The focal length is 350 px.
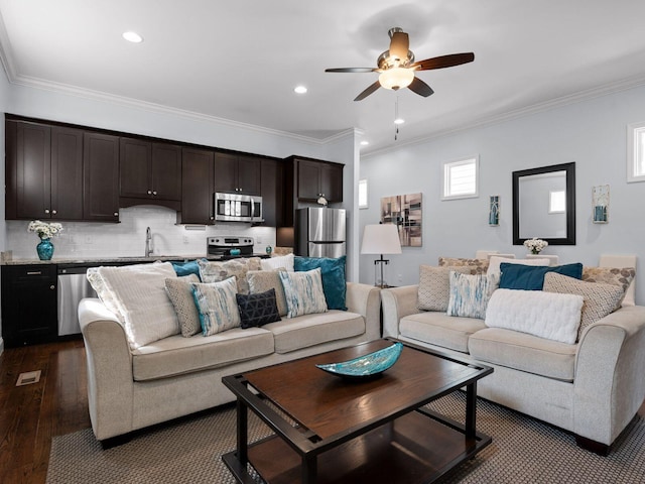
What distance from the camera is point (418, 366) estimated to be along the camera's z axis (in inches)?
70.7

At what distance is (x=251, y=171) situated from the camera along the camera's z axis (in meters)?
5.36

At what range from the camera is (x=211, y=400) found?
2160 mm

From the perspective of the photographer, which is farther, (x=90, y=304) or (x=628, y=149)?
(x=628, y=149)

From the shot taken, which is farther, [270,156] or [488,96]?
[270,156]

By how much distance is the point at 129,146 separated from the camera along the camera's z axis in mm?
4367

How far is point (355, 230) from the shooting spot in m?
5.80

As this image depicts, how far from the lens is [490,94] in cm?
430

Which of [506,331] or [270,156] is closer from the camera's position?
[506,331]

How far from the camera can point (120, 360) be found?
1844mm

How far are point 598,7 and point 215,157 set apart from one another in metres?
4.38

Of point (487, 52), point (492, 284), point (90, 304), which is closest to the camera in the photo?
point (90, 304)

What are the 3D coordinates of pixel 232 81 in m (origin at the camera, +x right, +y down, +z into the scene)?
(-1.02, -1.82, 3.95)

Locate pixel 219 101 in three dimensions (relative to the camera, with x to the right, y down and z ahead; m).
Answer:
(-1.34, -1.83, 4.54)

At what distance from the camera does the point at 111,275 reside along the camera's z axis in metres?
2.21

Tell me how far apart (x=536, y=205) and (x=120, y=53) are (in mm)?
5196

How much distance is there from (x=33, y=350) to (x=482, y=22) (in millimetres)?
5122

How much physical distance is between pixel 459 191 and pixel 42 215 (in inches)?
224

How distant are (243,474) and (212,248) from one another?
389 cm

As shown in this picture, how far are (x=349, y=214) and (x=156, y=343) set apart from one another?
4172 mm

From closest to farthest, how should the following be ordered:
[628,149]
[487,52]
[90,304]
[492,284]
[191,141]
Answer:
[90,304] < [492,284] < [487,52] < [628,149] < [191,141]

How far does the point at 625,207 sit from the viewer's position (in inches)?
156

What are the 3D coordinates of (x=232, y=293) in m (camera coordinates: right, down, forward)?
(-0.65, 0.37, 2.52)
